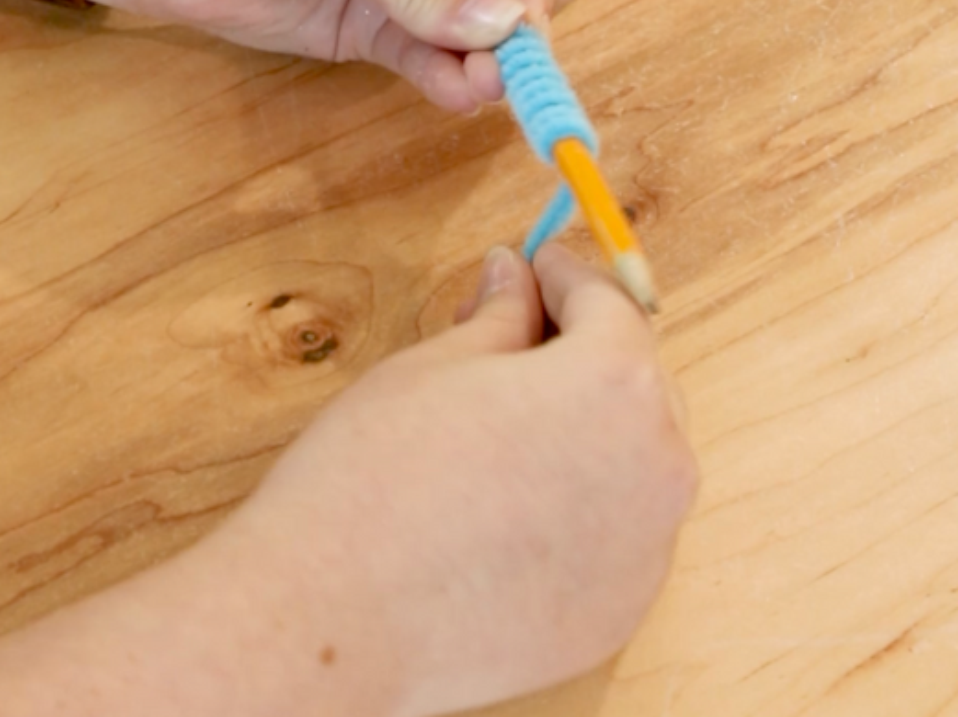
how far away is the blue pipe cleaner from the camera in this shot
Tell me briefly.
It's roughly 45 cm from the lens.
